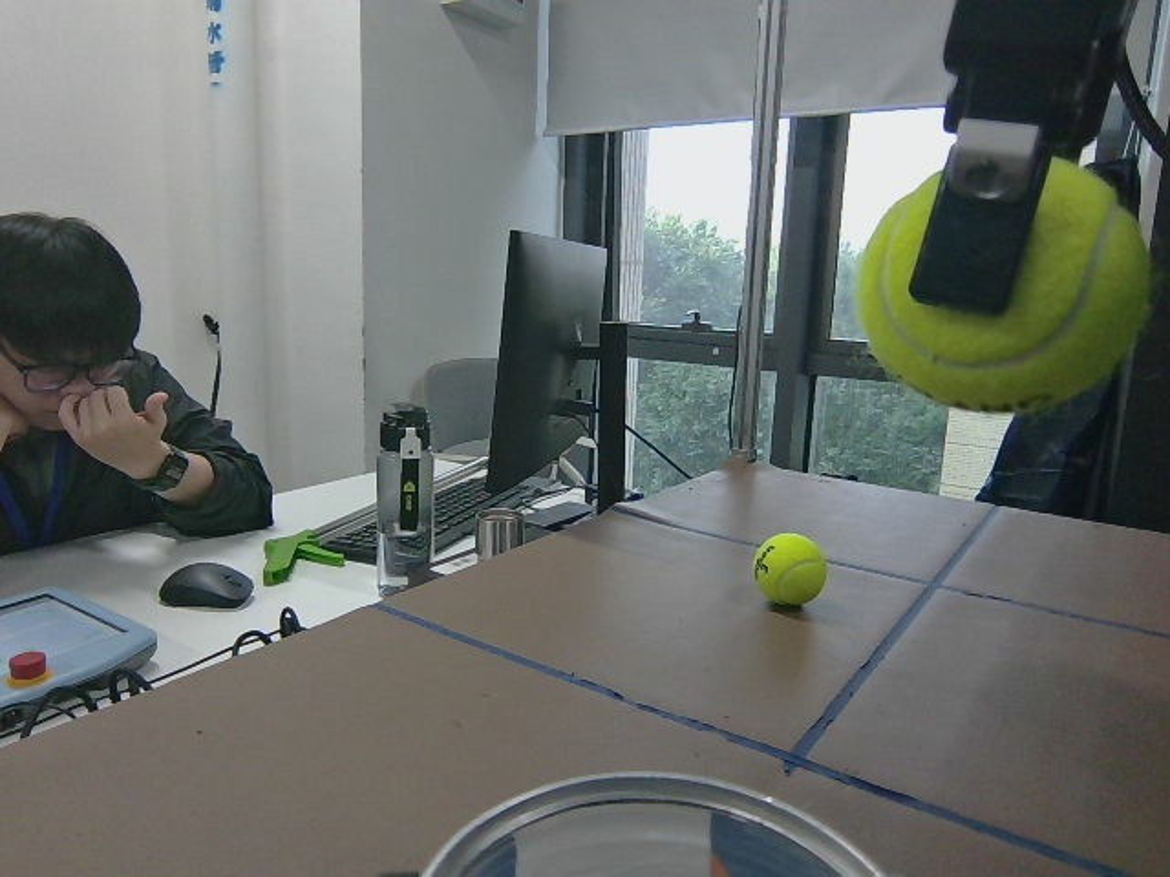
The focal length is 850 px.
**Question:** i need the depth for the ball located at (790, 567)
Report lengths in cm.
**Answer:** 77.7cm

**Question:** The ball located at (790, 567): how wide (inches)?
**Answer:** 2.6in

